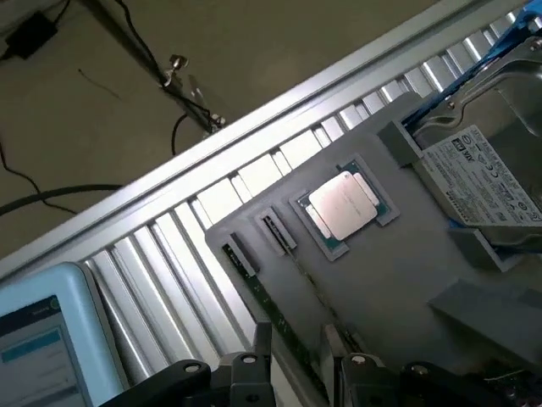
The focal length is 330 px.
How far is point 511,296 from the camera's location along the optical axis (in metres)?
0.252

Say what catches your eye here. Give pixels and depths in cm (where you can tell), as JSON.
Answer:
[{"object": "hard drive", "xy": [483, 175], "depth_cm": 18.1}, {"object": "CPU", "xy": [345, 203], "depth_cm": 24.9}, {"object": "ram", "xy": [273, 316]}, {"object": "grey parts tray", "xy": [397, 280], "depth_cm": 25.7}, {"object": "screen", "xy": [41, 339], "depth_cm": 24.5}]

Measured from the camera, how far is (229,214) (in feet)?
0.879

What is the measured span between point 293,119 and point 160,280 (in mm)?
172

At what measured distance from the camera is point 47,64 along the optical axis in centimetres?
119.0

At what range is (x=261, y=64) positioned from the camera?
1.149 metres

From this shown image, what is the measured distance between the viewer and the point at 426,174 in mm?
242

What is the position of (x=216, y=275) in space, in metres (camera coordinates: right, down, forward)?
(-0.044, 0.056, 0.271)

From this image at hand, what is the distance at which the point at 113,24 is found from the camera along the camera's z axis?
1.059ft

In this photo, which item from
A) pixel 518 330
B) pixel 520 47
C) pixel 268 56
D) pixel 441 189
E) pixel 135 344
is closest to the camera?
pixel 520 47

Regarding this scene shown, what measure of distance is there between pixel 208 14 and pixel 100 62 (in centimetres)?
42.1

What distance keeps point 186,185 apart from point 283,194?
0.081 metres

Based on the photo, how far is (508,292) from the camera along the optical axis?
9.94 inches

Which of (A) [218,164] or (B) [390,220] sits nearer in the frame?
(B) [390,220]

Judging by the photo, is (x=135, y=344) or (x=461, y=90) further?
(x=135, y=344)

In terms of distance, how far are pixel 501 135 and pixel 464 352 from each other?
179 millimetres

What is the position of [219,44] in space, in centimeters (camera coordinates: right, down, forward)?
(-17.8, -57.2, 116.4)

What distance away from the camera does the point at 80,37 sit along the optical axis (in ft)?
3.899
